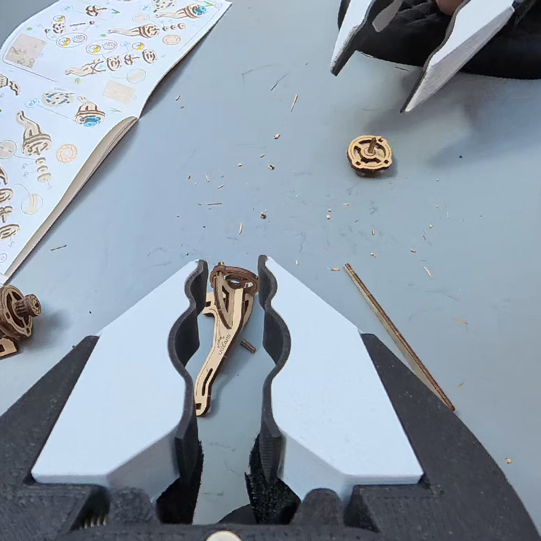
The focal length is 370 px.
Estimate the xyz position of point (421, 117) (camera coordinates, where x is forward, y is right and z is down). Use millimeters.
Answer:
(293, 106, -109)

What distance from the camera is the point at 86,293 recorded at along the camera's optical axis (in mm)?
215

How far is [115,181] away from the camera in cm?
25.4

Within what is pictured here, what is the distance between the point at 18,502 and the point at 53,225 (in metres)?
0.219

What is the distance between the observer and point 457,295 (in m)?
0.230

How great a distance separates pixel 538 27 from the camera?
31.2cm

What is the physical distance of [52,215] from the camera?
0.235 m

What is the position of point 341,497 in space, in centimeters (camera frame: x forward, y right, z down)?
(6.2, 1.2, 3.9)

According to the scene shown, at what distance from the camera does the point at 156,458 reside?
0.064 metres

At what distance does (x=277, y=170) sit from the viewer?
26.5 centimetres

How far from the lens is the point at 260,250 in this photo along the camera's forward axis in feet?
0.773

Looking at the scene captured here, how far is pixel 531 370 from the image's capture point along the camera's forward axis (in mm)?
212

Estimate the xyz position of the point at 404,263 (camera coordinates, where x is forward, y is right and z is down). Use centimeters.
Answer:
(23.8, 7.9, -0.2)

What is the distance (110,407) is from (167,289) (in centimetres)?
4.5
